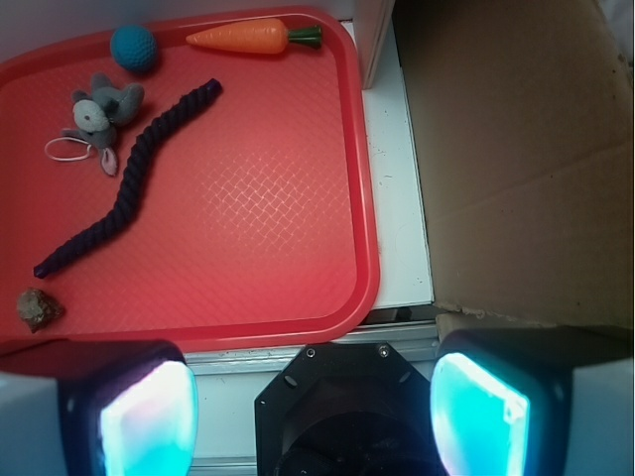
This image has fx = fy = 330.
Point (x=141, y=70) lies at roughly 300mm from the camera.
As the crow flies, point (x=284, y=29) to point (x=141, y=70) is 141mm.
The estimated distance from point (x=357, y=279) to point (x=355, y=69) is 192mm.
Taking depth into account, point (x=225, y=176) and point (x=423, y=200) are 180mm apart.
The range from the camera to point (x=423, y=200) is 291mm.
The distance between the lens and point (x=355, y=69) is 297mm.
